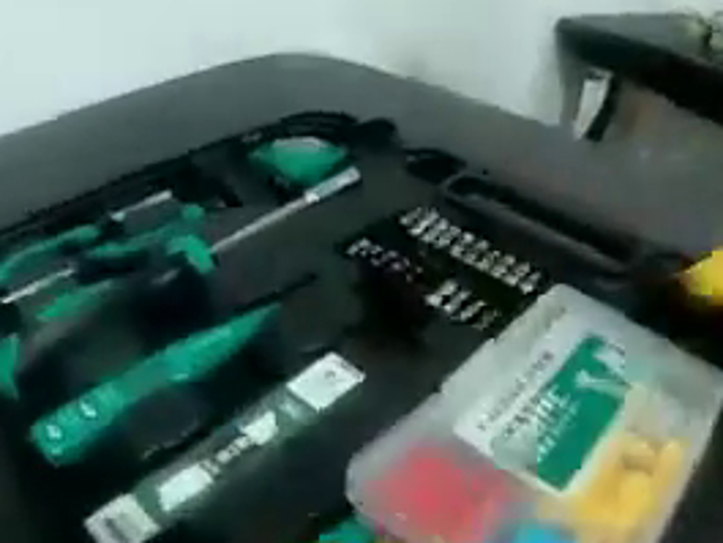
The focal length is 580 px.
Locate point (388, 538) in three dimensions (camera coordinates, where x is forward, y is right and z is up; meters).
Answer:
(0.139, 0.007, -0.069)

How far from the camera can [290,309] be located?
0.23 m

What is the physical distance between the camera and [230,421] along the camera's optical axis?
18.0 centimetres

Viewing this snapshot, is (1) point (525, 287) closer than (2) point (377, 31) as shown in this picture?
Yes

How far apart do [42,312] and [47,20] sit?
14.66 inches

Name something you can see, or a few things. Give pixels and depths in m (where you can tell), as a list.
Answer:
- dark desk (713, 61): 0.921 m
- clear parts box (541, 487)

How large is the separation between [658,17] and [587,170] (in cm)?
117.9

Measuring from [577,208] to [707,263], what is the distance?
0.443 feet

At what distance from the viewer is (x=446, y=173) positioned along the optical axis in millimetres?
328

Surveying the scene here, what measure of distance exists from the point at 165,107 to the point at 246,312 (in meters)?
0.31

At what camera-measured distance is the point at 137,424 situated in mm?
176

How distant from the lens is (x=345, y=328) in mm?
219

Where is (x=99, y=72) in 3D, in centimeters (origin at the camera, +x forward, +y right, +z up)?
(51.0, -26.0, 19.9)

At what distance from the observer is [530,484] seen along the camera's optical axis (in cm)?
14.2

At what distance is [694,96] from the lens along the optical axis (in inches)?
36.84

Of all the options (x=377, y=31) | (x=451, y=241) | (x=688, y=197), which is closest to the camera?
(x=451, y=241)

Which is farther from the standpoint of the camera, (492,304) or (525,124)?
(525,124)

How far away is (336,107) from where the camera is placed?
0.47 metres
